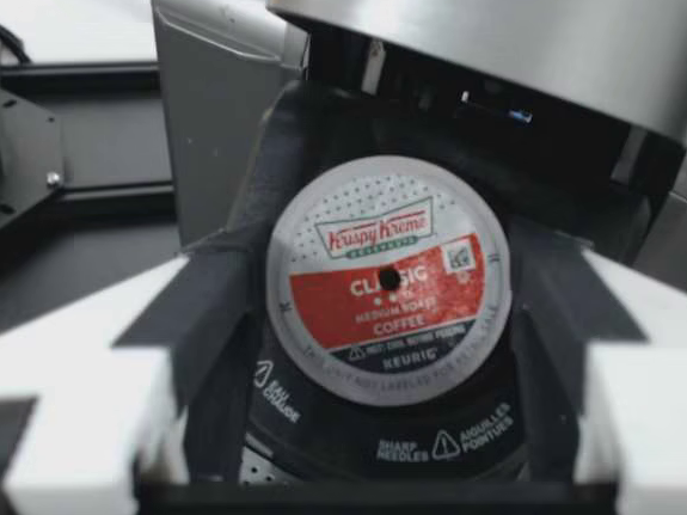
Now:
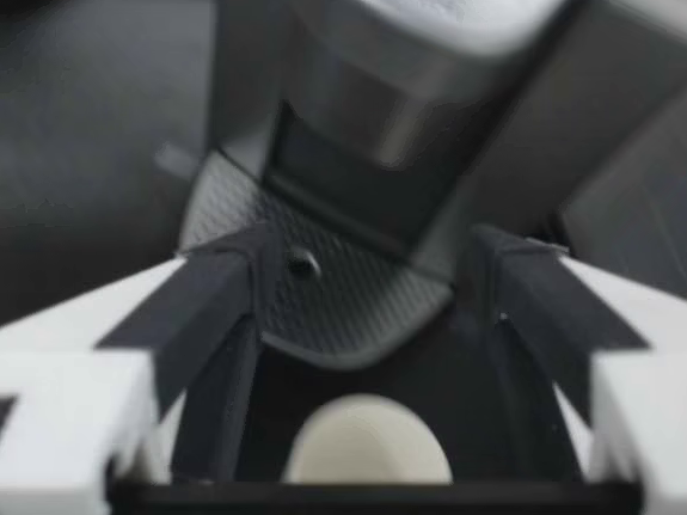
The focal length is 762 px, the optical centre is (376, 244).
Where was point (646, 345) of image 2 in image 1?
on the gripper
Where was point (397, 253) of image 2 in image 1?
out of view
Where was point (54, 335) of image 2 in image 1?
on the gripper
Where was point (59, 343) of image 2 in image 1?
on the gripper
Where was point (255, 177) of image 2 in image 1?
[270, 459]
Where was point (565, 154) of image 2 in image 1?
hidden
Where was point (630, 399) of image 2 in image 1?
on the gripper
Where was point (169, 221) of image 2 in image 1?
out of view
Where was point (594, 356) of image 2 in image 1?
on the gripper
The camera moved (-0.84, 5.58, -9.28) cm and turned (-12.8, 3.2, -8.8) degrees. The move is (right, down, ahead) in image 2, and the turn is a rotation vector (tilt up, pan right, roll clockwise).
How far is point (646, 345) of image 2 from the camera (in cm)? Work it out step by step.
Match in image 1: it moves with the camera, so can't triangulate
Depth ≈ 7.0 cm
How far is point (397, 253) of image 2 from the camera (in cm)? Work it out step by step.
Match in image 1: out of view, so can't triangulate
Depth ≈ 50.5 cm
